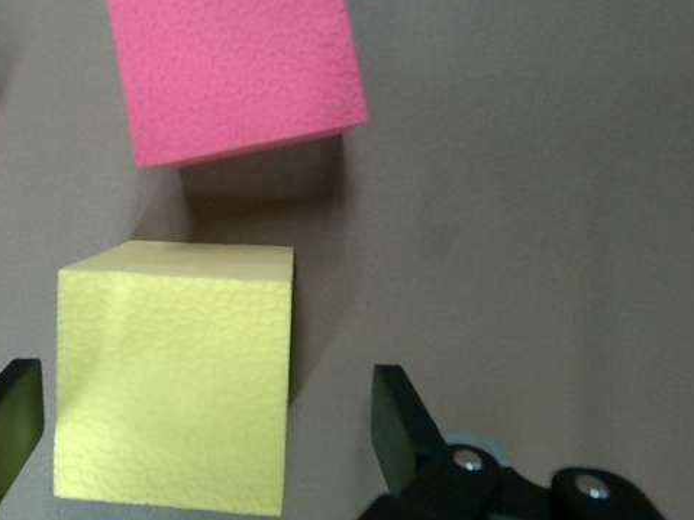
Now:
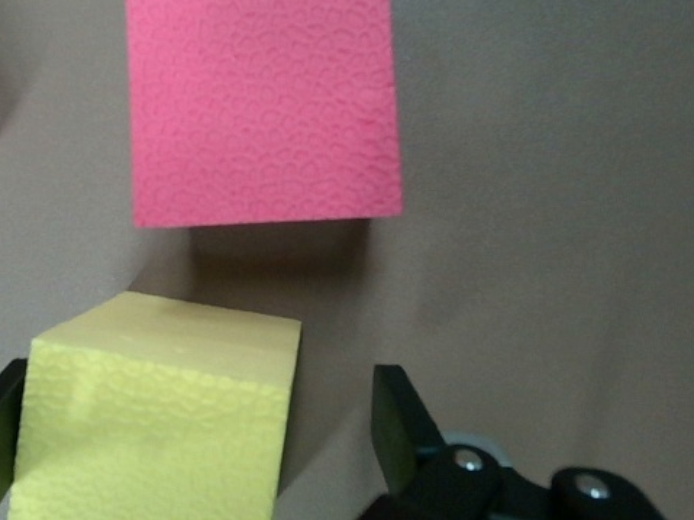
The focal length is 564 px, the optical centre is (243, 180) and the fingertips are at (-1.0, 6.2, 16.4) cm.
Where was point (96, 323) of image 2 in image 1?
[111, 259]
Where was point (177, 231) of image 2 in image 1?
[170, 178]
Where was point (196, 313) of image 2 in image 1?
[198, 248]
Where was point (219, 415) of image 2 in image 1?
[232, 313]
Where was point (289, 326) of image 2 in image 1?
[282, 251]
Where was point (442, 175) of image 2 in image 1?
[402, 98]
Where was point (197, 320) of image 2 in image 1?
[201, 252]
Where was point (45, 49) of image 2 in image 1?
[23, 35]
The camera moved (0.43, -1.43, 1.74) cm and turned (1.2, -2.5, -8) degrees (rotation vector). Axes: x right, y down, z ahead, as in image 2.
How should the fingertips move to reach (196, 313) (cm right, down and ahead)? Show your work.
Match in image 1: (198, 248)
Lens distortion: small
Corrected for the turn = (198, 248) rotated by (-1.2, 2.5, 8) degrees = (213, 255)
Disparity in y = 255 - 313 = -58 px
Pixels from centre = 255 - 180 = 75 px
Depth = (focal length · move down - pixels from centre · move ahead) / disparity = (564 · (-1.43) - 75 · 1.74) / (-58) = (-806.52 - 130.5) / (-58) = -937.02 / (-58) = 16.2 cm
Right of the camera = (x - centre x) · depth / focal length = (196 - 243) · 16.2 / 564 = -1.3 cm
Down from the camera = (y - centre y) · depth / focal length = (313 - 180) · 16.2 / 564 = 3.8 cm
Offset = (right, down, depth) - fingertips = (-1.3, 3.8, 16.2) - (-1.0, 6.2, 16.4) = (-0.3, -2.4, -0.2) cm
Is that point where the fingertips would close? no
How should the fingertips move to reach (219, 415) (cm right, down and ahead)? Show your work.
Match in image 1: (232, 313)
Lens distortion: small
Corrected for the turn = (232, 313) rotated by (-1.2, 2.5, 8) degrees = (237, 324)
Disparity in y = 324 - 415 = -91 px
Pixels from centre = 324 - 180 = 144 px
Depth = (focal length · move down - pixels from centre · move ahead) / disparity = (564 · (-1.43) - 144 · 1.74) / (-91) = (-806.52 - 250.56) / (-91) = -1057.08 / (-91) = 11.6 cm
Right of the camera = (x - centre x) · depth / focal length = (219 - 243) · 11.6 / 564 = -0.5 cm
Down from the camera = (y - centre y) · depth / focal length = (415 - 180) · 11.6 / 564 = 4.8 cm
Offset = (right, down, depth) - fingertips = (-0.5, 4.8, 11.6) - (-1.0, 6.2, 16.4) = (0.5, -1.4, -4.8) cm
Is that point where the fingertips would close? maybe
